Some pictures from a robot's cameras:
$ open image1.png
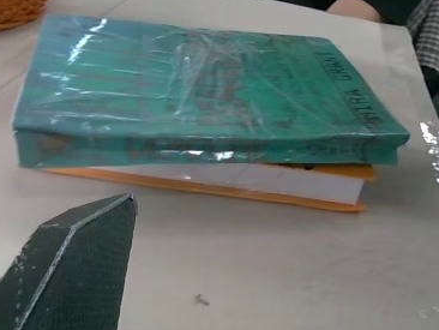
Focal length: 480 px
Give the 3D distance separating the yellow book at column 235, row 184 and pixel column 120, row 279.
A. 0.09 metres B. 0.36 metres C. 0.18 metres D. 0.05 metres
C. 0.18 metres

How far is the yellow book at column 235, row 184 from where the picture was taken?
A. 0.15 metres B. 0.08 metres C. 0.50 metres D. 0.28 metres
D. 0.28 metres

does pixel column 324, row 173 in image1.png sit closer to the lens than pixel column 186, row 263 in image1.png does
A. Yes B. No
B. No

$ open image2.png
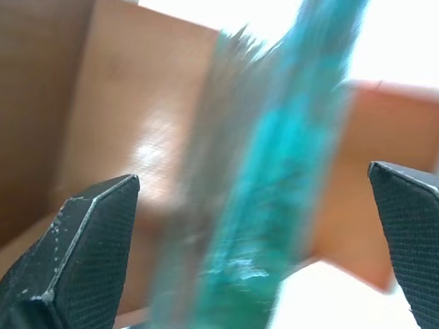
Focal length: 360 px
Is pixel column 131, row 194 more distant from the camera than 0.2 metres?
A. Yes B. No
B. No

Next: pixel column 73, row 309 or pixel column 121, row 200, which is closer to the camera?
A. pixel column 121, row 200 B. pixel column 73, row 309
B. pixel column 73, row 309

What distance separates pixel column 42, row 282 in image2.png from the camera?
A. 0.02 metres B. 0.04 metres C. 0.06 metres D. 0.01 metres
C. 0.06 metres

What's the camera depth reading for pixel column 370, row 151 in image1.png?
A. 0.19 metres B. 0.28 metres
B. 0.28 metres

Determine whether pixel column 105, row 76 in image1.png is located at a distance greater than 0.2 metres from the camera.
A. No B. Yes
B. Yes

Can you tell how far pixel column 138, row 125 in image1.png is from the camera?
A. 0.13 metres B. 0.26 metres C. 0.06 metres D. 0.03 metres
B. 0.26 metres

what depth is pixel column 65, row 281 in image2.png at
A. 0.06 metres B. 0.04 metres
A. 0.06 metres

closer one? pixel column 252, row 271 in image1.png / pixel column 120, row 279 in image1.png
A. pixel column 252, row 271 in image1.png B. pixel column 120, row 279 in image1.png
B. pixel column 120, row 279 in image1.png

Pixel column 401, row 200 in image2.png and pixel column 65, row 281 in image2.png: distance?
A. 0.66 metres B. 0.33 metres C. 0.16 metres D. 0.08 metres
D. 0.08 metres

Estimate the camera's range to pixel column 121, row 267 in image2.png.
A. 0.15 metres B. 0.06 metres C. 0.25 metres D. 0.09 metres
D. 0.09 metres

